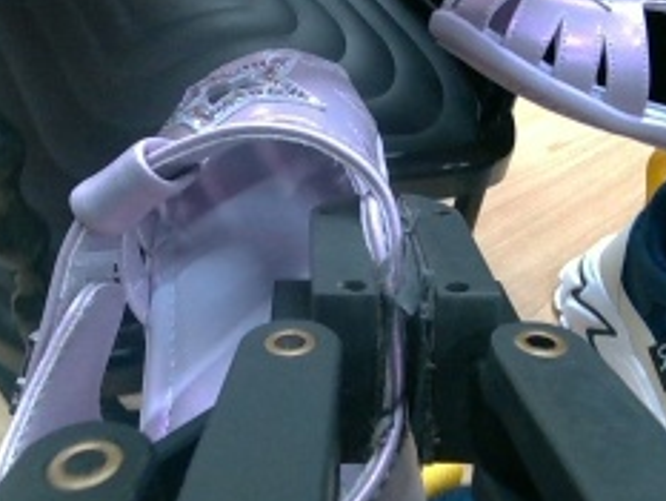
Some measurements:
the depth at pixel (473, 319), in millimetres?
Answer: 84 millimetres
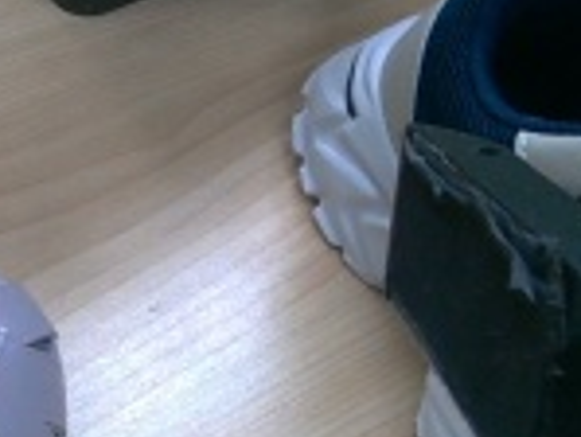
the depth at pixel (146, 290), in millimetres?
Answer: 236 millimetres
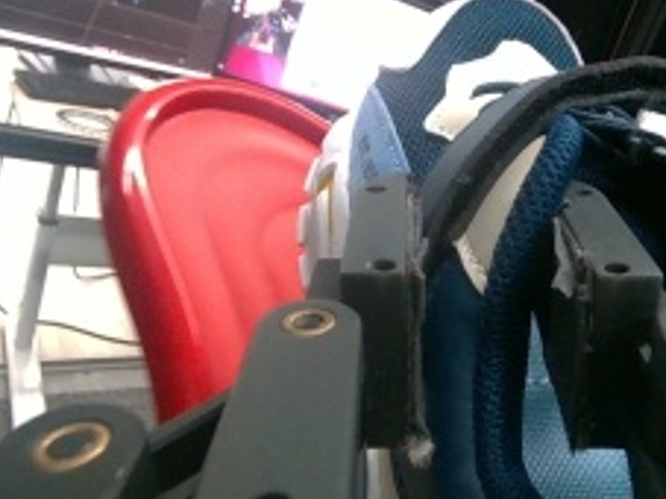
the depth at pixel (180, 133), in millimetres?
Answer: 268 millimetres
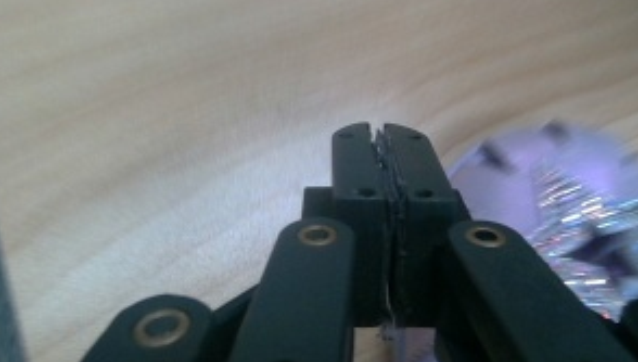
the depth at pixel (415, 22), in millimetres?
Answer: 178 millimetres
